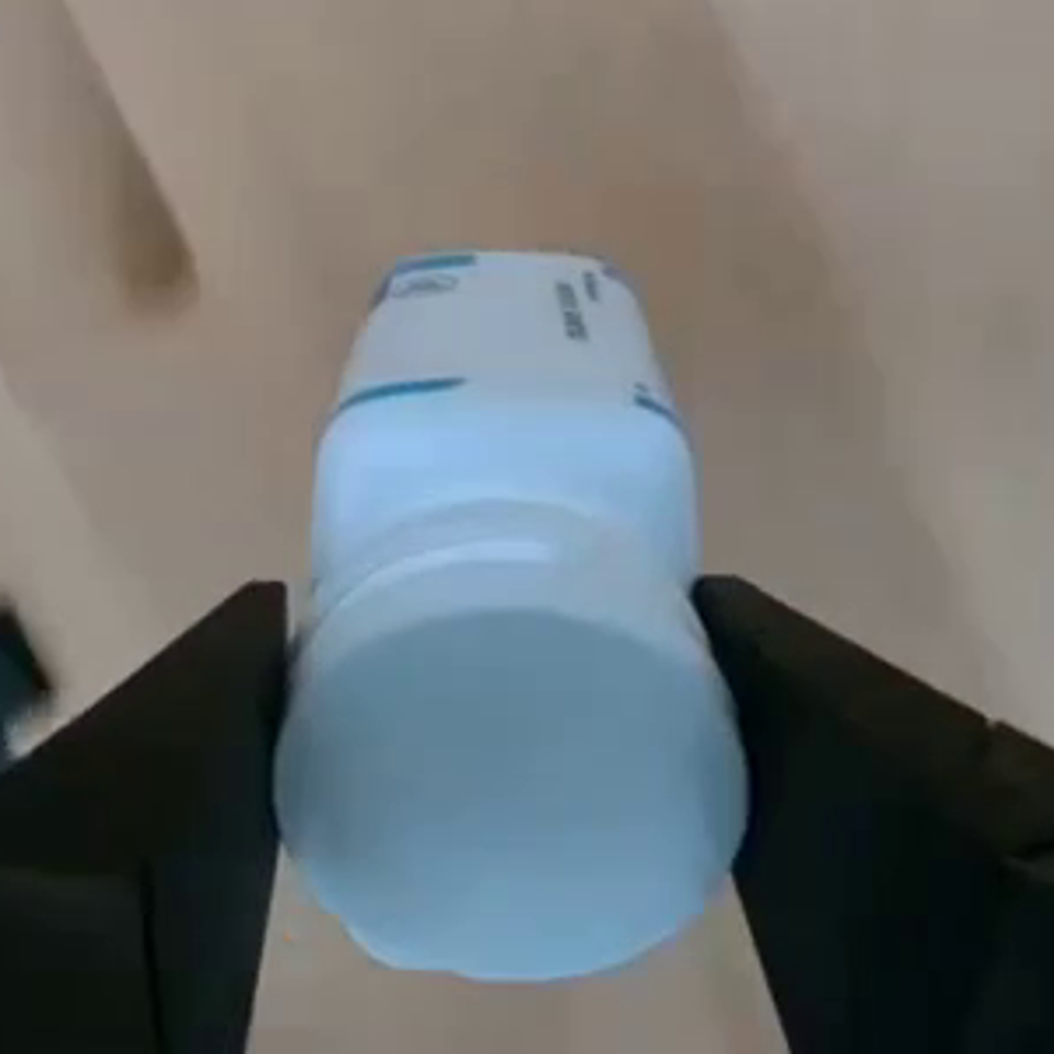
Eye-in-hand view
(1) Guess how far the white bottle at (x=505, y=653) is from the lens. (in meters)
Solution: 0.085
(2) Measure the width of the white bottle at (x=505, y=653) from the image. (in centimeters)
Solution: 3.0
